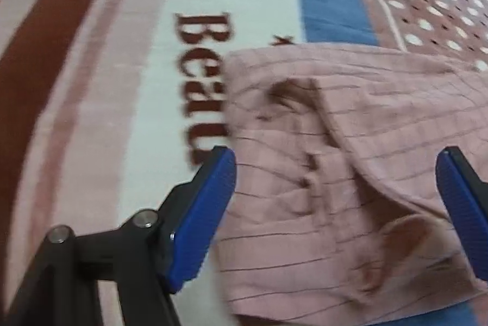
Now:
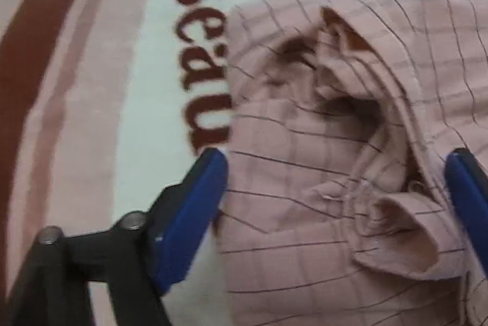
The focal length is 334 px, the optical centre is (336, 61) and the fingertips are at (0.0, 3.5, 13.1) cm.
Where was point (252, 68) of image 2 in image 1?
[250, 104]
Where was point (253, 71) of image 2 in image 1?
[250, 106]
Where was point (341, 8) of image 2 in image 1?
[319, 64]
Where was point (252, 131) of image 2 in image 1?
[247, 154]
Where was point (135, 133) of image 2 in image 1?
[142, 146]
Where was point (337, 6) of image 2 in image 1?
[317, 62]
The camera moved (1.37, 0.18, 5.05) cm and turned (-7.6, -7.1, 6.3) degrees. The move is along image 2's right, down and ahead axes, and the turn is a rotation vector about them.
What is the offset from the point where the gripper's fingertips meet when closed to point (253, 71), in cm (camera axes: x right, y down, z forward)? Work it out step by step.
In image 1: (250, 106)
Lens distortion: small
Without the rotation = (250, 106) rotated by (7.6, 7.1, -6.3) degrees = (296, 68)
Shift in x = 296 - 253 = 43 px
Pixels from centre = 296 - 336 = -40 px
Depth = (focal length * move right - pixels from centre * move ahead) / shift = (334 * 1.37 - (-40) * 5.05) / 43 = (457.58 - (-202)) / 43 = 659.58 / 43 = 15.3 cm
Right of the camera = (x - centre x) * depth / focal length = (253 - 336) * 15.3 / 334 = -3.8 cm
Down from the camera = (y - centre y) * depth / focal length = (71 - 61) * 15.3 / 334 = 0.5 cm
From the fingertips = (right, down, depth) - fingertips = (-3.8, 0.5, 15.3) - (0.0, 3.5, 13.1) = (-3.8, -3.0, 2.2) cm
Between the fingers? no
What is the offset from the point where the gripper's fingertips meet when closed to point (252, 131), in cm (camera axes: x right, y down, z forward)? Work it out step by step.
In image 1: (247, 154)
Lens distortion: small
Without the rotation = (247, 154) rotated by (7.6, 7.1, -6.3) degrees = (300, 113)
Shift in x = 300 - 252 = 48 px
Pixels from centre = 300 - 336 = -36 px
Depth = (focal length * move right - pixels from centre * move ahead) / shift = (334 * 1.37 - (-36) * 5.05) / 48 = (457.58 - (-181.8)) / 48 = 639.38 / 48 = 13.3 cm
Right of the camera ~ -3.5 cm
Down from the camera ~ 2.9 cm
From the fingertips = (right, down, depth) - fingertips = (-3.5, 2.9, 13.3) - (0.0, 3.5, 13.1) = (-3.5, -0.6, 0.2) cm
Between the fingers? maybe
